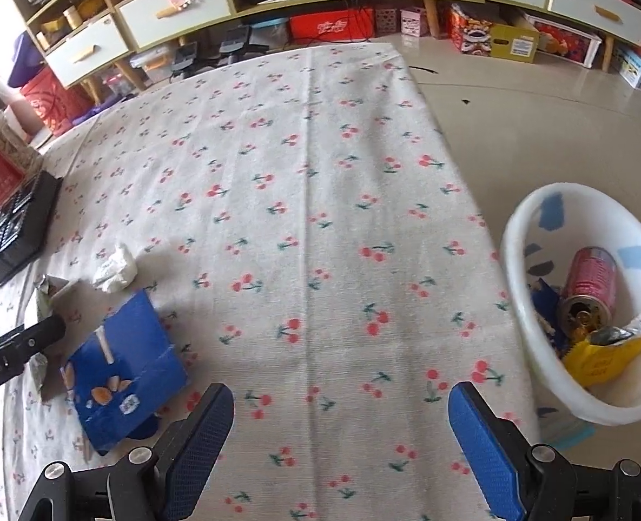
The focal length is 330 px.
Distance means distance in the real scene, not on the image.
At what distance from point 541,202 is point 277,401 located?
0.22m

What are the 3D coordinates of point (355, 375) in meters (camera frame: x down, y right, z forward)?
(0.057, 0.017, 0.158)

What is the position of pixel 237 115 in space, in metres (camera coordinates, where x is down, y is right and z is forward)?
(-0.135, -0.078, 0.282)

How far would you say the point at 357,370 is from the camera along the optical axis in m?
0.16

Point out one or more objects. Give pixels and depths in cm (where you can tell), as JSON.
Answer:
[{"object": "yellow bag", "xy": [610, 352], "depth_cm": 16.8}, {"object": "white bin", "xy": [523, 255]}, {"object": "can", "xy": [591, 282], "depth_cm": 20.0}]

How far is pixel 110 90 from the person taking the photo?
108.3 centimetres

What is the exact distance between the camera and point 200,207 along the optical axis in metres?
0.23

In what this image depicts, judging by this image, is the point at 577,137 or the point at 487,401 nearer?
the point at 487,401

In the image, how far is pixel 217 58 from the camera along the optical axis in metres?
0.95

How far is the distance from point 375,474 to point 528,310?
0.12 m

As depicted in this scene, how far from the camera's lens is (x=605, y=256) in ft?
0.72

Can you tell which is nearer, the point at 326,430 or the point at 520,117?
the point at 326,430

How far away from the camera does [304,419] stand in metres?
0.15

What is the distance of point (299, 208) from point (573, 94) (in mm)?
1082

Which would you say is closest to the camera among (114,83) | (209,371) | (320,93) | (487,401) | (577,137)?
(487,401)

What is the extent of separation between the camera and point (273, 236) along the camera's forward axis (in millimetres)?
207

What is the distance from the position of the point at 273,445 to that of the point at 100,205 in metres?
0.27

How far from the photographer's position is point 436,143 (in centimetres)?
23.5
